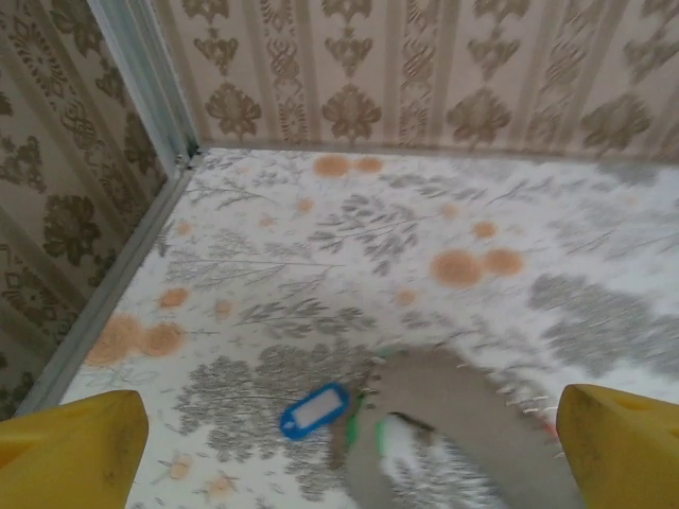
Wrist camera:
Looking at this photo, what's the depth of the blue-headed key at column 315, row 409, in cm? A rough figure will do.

Approximately 27 cm.

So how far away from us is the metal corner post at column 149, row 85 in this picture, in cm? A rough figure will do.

It's about 45 cm away.

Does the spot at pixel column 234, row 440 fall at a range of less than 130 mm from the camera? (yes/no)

No

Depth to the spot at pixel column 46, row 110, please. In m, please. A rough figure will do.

0.34 m or so.

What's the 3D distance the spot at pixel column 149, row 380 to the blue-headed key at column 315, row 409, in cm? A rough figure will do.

Best guess: 12 cm.

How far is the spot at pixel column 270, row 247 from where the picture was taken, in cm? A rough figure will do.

Maybe 37 cm.

